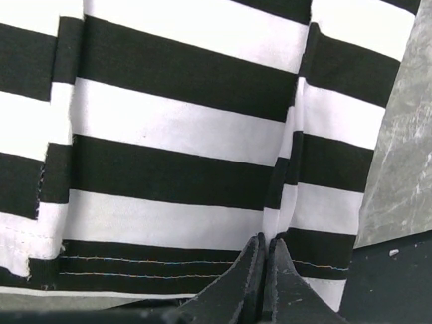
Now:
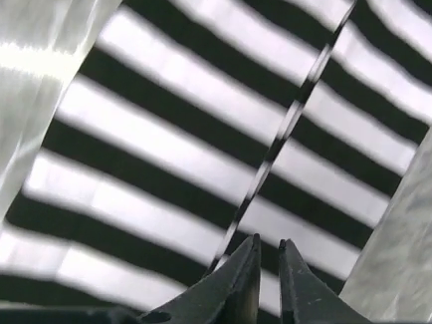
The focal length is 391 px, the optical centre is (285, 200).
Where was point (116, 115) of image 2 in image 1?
out of view
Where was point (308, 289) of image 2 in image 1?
on the gripper
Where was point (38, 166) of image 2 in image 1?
out of view
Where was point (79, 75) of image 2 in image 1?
out of view
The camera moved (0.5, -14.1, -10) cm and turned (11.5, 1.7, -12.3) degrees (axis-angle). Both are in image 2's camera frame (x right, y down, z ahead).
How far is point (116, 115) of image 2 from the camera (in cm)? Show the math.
Match in image 1: out of view, so can't triangulate
Estimated depth ≈ 20.2 cm
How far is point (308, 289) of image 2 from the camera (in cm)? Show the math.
Match in image 1: it moves with the camera, so can't triangulate
Estimated depth ≈ 9.4 cm
